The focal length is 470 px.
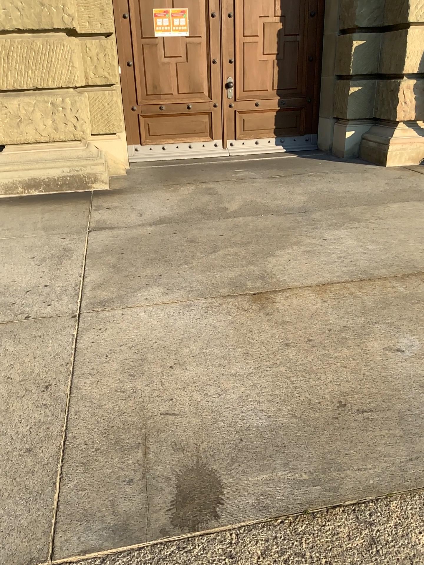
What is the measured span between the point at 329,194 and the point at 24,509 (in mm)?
3712

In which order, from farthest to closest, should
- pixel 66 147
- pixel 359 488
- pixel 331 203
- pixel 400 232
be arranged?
pixel 66 147 > pixel 331 203 > pixel 400 232 > pixel 359 488

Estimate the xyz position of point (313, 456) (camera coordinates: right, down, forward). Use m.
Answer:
(0.33, 0.58, 1.49)

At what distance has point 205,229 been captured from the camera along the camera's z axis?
358cm

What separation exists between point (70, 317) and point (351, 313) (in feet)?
4.67

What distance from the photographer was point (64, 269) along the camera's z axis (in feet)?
9.77

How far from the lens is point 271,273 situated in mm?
2818

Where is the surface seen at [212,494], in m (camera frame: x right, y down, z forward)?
(0.00, 0.64, 1.38)

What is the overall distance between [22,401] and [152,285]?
110 cm

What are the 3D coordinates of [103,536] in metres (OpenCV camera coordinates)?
(-0.29, 0.70, 1.25)

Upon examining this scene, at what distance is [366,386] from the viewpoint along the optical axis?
71.3 inches

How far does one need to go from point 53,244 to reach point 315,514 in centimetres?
267

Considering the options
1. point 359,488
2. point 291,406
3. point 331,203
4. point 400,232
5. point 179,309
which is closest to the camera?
point 359,488

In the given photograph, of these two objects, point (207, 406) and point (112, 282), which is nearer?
point (207, 406)

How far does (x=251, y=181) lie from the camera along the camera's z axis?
16.0ft

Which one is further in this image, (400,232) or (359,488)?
(400,232)

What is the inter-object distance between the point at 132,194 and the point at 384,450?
359 cm

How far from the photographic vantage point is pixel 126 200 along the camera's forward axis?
4.37m

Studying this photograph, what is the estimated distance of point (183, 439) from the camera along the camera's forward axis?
5.21 feet

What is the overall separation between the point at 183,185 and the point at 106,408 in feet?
11.1

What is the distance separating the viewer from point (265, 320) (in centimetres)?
232

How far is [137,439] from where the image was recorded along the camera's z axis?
160 cm

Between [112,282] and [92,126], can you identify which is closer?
[112,282]
